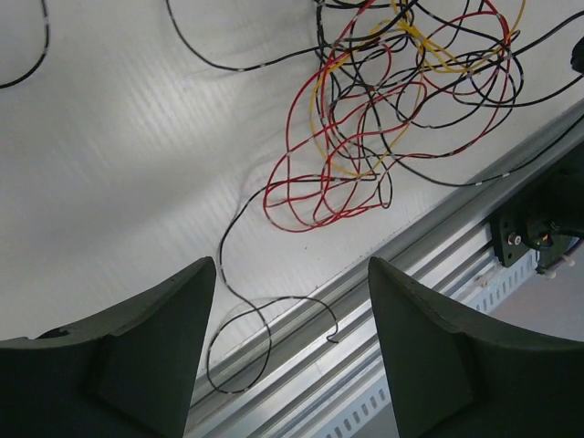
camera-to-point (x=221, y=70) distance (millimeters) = 204
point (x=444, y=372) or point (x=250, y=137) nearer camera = point (x=444, y=372)
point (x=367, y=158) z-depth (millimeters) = 265
